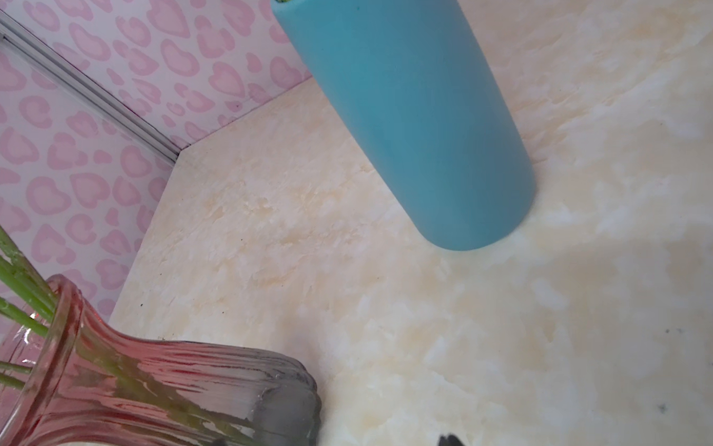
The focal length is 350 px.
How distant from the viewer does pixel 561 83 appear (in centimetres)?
33.0

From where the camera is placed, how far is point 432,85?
0.191 metres

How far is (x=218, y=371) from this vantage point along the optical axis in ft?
0.791

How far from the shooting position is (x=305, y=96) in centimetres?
59.0

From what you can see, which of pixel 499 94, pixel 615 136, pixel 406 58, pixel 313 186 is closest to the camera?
pixel 406 58

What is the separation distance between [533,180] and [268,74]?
1.743 ft

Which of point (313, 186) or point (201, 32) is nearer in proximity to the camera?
point (313, 186)

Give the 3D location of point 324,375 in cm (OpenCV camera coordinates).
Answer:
(-3.0, 13.3, 31.7)

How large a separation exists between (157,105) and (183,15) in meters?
0.242

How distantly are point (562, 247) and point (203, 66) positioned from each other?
0.663 metres

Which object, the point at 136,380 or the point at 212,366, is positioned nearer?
the point at 136,380

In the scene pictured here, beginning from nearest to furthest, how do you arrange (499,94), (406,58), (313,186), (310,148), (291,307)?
1. (406,58)
2. (499,94)
3. (291,307)
4. (313,186)
5. (310,148)

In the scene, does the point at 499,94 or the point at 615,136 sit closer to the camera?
the point at 499,94

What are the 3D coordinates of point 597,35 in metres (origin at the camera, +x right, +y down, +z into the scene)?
(0.205, -0.149, 0.335)

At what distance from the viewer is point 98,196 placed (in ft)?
2.418

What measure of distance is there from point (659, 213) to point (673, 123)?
0.220ft

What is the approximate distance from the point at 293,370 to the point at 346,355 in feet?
0.164

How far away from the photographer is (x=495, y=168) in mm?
243

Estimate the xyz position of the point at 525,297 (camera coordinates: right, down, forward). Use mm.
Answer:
(119, 51, 258)

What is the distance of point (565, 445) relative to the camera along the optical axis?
20.6 centimetres

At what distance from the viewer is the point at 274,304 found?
0.399m

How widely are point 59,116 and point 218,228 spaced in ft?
1.534

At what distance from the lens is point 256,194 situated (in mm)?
538
